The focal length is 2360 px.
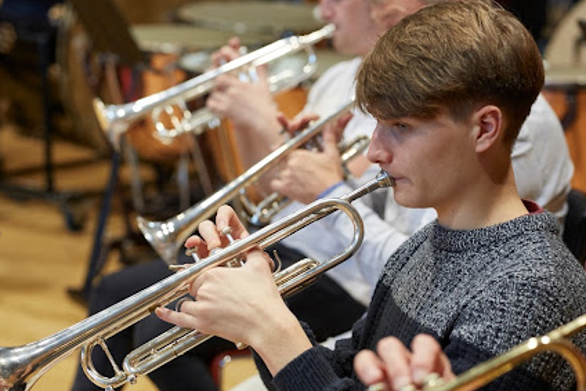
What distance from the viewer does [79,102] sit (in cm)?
1013

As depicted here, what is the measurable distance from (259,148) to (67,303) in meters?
2.82

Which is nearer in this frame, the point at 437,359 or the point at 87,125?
the point at 437,359

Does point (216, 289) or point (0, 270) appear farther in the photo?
point (0, 270)

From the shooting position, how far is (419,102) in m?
3.08

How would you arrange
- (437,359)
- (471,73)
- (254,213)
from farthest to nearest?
(254,213), (471,73), (437,359)

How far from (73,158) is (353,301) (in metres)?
7.66

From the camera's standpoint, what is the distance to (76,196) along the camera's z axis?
10.2 metres

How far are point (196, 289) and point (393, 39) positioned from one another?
43cm

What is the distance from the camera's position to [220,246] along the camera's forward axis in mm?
3511

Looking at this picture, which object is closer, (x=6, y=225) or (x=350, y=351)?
(x=350, y=351)

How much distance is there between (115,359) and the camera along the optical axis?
503 centimetres

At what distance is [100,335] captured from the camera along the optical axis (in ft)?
11.2

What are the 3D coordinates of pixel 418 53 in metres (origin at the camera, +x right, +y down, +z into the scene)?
(0.16, -0.19, 3.06)

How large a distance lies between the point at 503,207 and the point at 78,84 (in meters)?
6.98

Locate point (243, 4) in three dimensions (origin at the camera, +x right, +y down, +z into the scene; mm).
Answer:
(-206, -801, 9913)

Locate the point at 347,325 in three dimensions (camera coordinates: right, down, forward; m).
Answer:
(0.11, 0.27, 4.90)

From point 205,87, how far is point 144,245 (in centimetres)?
368

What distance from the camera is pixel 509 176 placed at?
3.24 m

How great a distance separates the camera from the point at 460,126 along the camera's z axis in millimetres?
3139

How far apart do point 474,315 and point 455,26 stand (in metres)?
0.40

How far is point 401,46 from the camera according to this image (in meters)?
3.10

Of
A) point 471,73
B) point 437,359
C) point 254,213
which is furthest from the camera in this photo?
point 254,213
